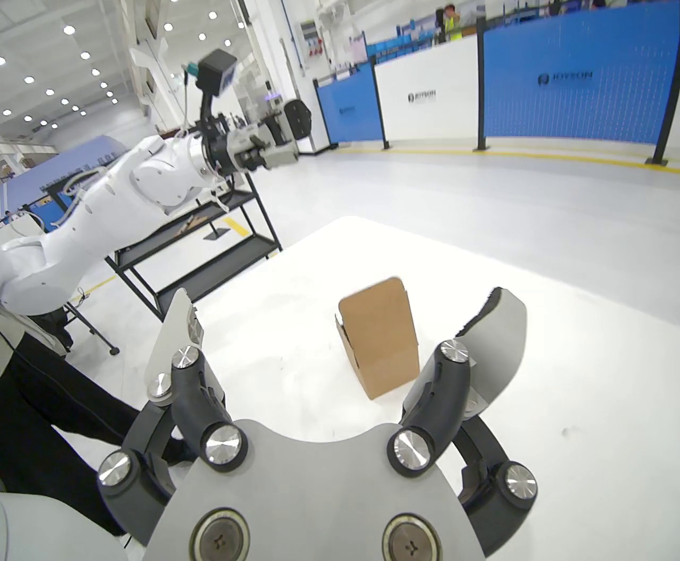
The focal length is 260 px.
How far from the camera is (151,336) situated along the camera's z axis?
71.76 inches

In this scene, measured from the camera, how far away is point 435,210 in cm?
196.6

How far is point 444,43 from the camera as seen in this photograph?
229.2 cm

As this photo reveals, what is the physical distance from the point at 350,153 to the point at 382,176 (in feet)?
4.85

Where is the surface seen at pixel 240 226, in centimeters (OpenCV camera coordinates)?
(-89.1, -59.3, 290.7)

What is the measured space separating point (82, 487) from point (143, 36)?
20.890ft

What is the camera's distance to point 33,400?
59.9 cm

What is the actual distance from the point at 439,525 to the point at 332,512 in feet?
0.07

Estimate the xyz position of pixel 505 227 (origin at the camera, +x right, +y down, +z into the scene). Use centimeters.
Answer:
(120.7, -33.3, 154.9)

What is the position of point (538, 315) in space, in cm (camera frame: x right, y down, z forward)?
(33.8, 5.5, 36.3)

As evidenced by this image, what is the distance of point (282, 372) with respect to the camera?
0.44 metres

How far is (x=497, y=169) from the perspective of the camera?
2155mm

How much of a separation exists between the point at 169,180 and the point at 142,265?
3134mm

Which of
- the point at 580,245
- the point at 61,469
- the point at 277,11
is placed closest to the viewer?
the point at 61,469

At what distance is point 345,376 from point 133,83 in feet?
21.74

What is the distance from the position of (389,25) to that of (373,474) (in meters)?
4.98

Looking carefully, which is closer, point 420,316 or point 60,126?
point 420,316

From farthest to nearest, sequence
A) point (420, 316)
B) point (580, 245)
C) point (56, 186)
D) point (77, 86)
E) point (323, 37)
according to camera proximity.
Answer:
point (77, 86) > point (323, 37) > point (580, 245) > point (56, 186) > point (420, 316)

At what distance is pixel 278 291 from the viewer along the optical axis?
24.63 inches

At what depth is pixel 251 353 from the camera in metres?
0.50

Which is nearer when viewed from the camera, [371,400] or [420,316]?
[371,400]

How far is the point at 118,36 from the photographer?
13.308ft

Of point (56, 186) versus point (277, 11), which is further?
point (277, 11)
